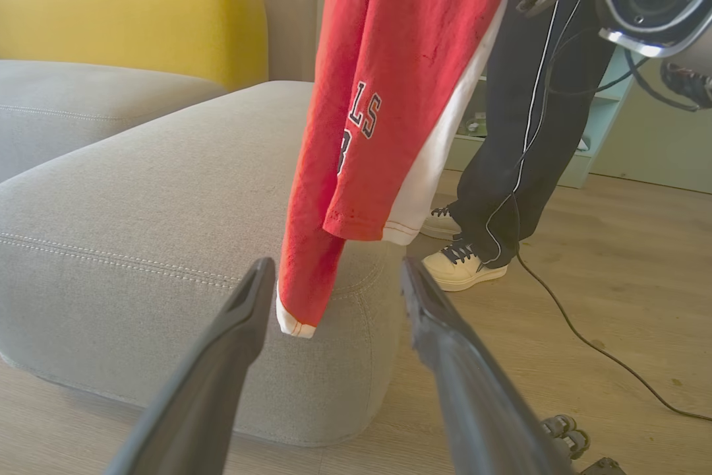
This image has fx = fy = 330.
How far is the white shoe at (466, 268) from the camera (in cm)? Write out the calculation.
True size: about 13.6 cm
Edges: (457, 241), (472, 286)
Apparent size = sqrt((472 - 457)^2 + (286 - 241)^2) = 47 px
Depth = focal length * true size / apparent size = 330 * 13.6 / 47 = 95.5 cm
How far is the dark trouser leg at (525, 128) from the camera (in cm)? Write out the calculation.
True size: about 21.6 cm
Edges: (487, 115), (576, 146)
Apparent size = sqrt((576 - 487)^2 + (146 - 115)^2) = 94 px
Depth = focal length * true size / apparent size = 330 * 21.6 / 94 = 75.8 cm
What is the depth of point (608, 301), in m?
0.902
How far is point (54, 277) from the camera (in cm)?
33.7
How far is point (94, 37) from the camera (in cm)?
110.5
